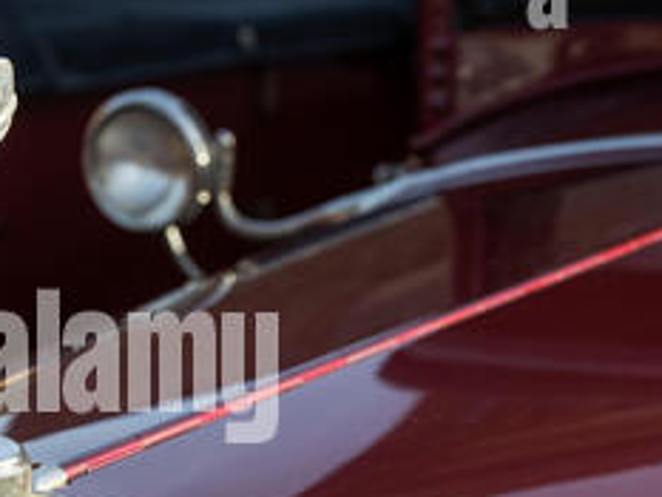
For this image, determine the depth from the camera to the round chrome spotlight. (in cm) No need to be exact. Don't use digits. two hundred twenty-two centimetres
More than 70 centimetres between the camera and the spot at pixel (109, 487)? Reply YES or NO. YES
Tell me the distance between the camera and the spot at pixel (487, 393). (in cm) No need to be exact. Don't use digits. one hundred seventy-six centimetres
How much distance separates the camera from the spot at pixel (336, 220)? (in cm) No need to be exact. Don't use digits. two hundred twenty-nine centimetres
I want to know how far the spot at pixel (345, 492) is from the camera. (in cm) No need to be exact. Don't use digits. one hundred sixty-five centimetres
